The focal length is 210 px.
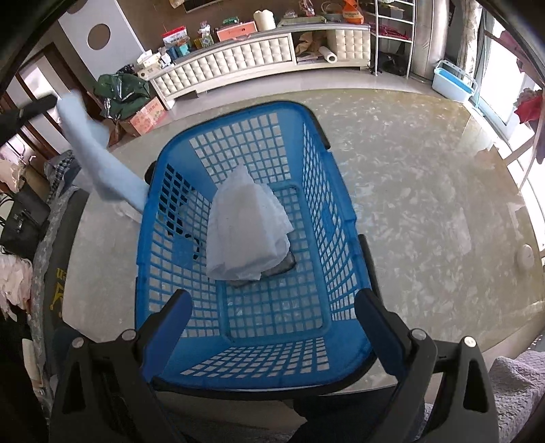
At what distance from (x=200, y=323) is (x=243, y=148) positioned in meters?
0.218

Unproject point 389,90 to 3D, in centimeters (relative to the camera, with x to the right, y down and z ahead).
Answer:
(29.0, -35.6, 37.8)

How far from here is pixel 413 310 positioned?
203 mm

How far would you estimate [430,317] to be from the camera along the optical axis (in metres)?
0.192

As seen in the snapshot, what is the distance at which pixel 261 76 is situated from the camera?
130.8cm

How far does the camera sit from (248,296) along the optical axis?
0.827ft

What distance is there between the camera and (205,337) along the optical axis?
204mm

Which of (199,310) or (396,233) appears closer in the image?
(199,310)

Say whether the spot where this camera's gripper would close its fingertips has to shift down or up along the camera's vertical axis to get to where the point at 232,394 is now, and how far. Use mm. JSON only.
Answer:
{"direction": "down", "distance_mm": 64}

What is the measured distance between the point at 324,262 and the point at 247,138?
173 mm

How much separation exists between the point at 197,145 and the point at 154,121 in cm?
160.7

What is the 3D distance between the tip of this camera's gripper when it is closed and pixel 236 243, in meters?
0.097

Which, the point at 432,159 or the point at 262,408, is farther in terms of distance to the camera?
the point at 432,159

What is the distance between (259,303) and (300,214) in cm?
12.9

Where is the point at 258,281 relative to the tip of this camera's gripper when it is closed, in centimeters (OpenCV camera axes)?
(-2.2, 2.6, 12.8)

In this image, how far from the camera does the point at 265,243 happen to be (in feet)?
0.673

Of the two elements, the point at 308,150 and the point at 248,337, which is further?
the point at 248,337

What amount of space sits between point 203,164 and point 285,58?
1464 mm

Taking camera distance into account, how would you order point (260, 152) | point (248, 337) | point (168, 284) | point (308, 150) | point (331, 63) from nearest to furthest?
point (168, 284)
point (308, 150)
point (248, 337)
point (260, 152)
point (331, 63)

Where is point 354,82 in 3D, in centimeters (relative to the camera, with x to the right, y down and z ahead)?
(55.7, -104.1, 109.9)

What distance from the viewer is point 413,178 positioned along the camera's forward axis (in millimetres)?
275

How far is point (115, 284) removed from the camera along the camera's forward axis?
1.008 feet

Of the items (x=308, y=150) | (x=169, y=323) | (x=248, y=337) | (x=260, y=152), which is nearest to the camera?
(x=169, y=323)

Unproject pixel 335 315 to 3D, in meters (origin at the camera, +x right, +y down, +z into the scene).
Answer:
(0.065, 0.089, 0.205)

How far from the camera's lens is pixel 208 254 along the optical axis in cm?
24.2

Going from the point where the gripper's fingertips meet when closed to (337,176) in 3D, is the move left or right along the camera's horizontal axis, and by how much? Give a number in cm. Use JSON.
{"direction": "right", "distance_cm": 4.6}

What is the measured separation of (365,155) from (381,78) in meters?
1.443
